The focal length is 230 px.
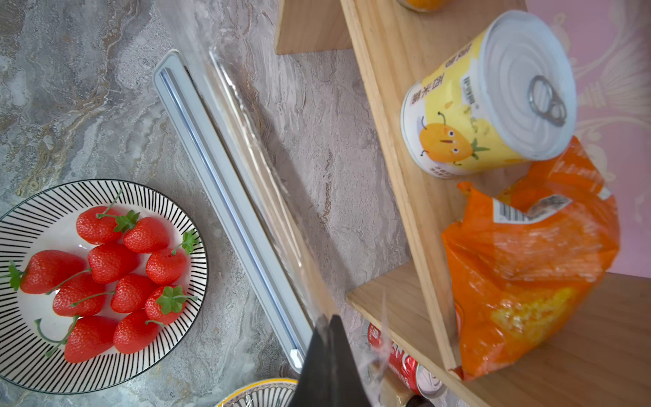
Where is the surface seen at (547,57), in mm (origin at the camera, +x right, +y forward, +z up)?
(125, 128, 74)

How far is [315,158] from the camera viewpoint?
1.216 feet

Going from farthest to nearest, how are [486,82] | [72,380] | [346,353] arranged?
1. [72,380]
2. [486,82]
3. [346,353]

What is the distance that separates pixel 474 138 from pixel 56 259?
38.6 centimetres

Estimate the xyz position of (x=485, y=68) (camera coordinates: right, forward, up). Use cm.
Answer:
(7.8, 11.1, 6.0)

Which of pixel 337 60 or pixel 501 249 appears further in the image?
pixel 337 60

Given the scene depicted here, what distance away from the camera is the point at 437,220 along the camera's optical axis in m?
0.171

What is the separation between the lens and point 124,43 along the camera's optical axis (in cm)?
29.6

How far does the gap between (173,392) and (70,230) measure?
0.710 ft

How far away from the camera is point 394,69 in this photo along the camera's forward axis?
0.554 ft

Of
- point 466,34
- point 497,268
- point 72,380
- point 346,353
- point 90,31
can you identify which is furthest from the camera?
point 90,31

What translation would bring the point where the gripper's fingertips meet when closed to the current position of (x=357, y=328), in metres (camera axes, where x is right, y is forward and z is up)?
(0.052, 0.276, -0.145)

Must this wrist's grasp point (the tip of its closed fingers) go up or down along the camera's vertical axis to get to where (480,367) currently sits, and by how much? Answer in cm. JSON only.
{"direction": "down", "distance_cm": 4.4}

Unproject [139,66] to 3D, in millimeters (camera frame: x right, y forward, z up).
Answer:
(-246, 300, 163)

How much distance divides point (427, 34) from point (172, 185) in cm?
32.6

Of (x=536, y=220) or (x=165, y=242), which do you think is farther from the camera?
(x=165, y=242)

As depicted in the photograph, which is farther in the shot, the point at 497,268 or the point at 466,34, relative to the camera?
the point at 466,34

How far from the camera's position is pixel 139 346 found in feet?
0.797

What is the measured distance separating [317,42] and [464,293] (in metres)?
0.376

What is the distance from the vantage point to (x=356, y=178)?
39.2cm

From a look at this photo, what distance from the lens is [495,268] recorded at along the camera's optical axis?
14.1 cm

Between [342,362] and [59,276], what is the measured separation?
1.054 ft

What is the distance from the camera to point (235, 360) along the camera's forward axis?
0.310 meters

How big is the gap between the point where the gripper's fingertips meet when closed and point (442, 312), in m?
0.115

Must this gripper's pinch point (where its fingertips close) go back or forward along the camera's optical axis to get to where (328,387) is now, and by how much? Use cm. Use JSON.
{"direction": "back", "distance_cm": 3.3}

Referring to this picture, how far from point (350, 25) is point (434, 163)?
0.375ft

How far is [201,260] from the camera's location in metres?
0.276
